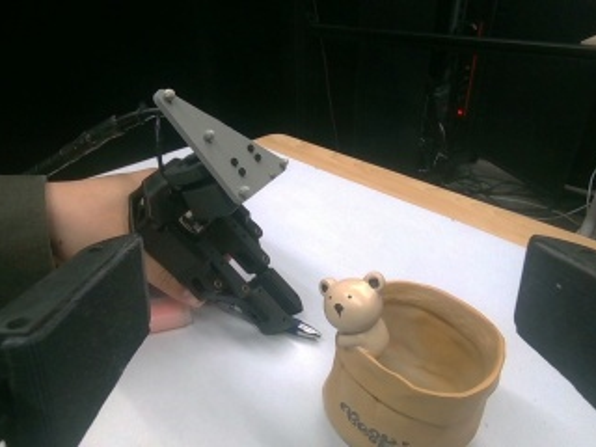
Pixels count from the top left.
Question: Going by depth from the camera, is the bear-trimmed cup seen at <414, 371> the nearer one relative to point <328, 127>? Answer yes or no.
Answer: Yes.

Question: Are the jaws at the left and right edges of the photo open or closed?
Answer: The gripper is open, with its jaws wide apart.

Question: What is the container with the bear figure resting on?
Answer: The container with the bear figure is on the white tabletop.

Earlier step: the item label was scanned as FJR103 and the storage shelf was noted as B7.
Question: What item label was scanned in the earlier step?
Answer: FJR103

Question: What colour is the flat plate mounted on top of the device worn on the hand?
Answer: Grey

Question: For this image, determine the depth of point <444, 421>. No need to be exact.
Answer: 18 cm.

